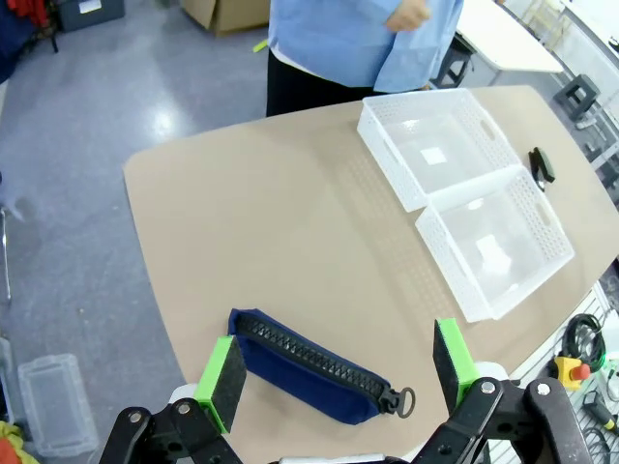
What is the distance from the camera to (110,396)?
1079 mm

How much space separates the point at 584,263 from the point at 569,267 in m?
0.08

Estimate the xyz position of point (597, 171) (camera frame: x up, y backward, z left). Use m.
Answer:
(0.508, -2.014, -2.183)

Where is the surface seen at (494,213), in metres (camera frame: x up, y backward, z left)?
(0.050, -0.640, -0.368)

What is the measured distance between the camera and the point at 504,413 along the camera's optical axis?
0.272 feet

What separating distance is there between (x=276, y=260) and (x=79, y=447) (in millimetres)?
1214

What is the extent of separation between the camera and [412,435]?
0.44m

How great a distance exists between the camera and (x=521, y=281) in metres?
0.59

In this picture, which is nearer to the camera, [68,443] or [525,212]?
[525,212]

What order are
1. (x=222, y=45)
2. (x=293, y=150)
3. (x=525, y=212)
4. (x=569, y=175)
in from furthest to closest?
(x=222, y=45) > (x=569, y=175) > (x=525, y=212) > (x=293, y=150)

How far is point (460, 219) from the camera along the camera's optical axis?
0.61m

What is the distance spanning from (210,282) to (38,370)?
3.943 ft

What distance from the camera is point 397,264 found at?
545 millimetres

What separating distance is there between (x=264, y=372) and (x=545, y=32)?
163.11 inches

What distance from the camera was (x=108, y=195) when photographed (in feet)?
4.66

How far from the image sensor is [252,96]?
72.27 inches

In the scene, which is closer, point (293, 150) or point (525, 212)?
point (293, 150)

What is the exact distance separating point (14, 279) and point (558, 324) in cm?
191.1

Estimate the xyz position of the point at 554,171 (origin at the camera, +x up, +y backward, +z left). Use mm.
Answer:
(176, -765, -645)

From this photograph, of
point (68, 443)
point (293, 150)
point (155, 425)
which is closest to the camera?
point (155, 425)

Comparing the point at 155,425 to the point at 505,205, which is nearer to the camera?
the point at 155,425

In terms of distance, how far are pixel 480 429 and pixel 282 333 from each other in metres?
0.31

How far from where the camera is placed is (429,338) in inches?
19.86
